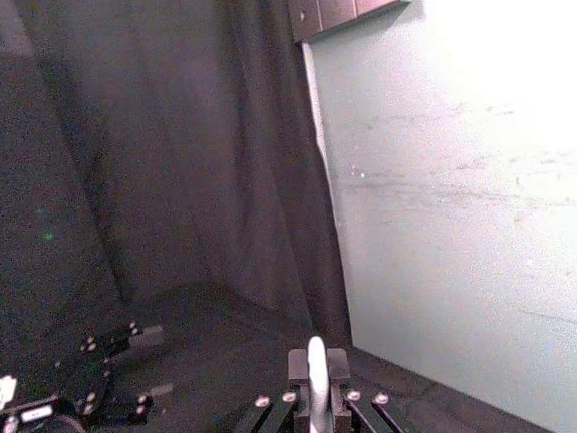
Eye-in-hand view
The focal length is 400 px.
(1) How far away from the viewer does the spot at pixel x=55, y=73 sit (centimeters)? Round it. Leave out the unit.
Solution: 68
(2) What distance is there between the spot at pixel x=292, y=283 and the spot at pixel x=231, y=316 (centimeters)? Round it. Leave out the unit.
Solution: 27
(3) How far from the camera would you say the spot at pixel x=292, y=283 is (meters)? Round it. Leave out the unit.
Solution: 0.95
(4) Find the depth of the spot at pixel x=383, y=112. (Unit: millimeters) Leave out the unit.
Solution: 754
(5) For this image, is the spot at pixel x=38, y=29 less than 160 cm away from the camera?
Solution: Yes
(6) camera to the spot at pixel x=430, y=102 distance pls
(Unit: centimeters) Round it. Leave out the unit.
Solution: 68
